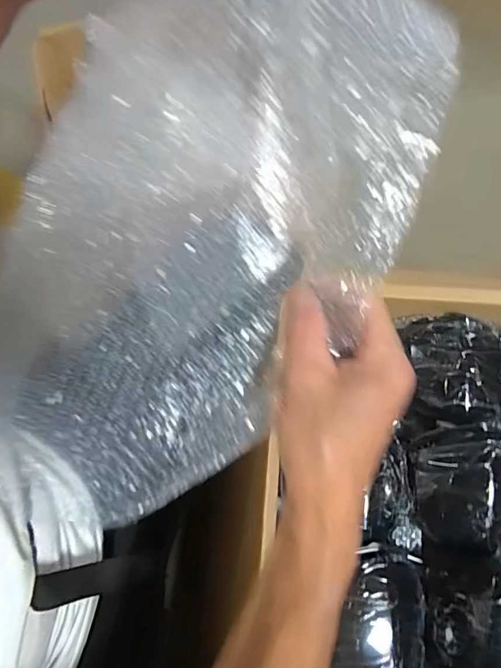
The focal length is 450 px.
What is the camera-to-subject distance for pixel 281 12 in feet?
0.846

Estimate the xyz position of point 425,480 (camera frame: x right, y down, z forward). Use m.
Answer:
(0.180, 0.147, 0.457)

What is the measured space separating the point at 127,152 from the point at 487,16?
182.5cm

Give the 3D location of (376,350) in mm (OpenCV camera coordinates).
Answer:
(72, 8, 252)

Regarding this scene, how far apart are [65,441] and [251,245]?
0.592 ft

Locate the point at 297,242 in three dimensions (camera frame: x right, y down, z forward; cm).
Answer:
(3.2, -6.2, 29.0)

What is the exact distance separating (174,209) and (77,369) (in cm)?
12.8

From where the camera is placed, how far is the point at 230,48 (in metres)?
0.278

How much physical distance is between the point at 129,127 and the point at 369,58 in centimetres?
16.4

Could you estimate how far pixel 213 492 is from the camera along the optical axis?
0.537 m

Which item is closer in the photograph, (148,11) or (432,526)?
(148,11)

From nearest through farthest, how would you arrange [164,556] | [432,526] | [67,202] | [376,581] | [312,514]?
[312,514]
[67,202]
[376,581]
[432,526]
[164,556]

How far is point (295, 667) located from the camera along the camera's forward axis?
0.233m

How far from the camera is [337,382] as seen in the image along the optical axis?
0.818ft

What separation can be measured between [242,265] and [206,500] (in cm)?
33.0

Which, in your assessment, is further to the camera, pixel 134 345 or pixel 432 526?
pixel 432 526

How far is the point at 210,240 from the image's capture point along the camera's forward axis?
30.8cm

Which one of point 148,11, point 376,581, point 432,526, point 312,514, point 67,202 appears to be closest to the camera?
point 312,514

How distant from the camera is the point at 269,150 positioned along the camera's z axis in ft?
0.941

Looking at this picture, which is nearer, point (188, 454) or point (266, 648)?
point (266, 648)

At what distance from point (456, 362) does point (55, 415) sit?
0.399 m

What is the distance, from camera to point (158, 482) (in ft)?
1.035

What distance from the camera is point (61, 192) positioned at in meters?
0.325
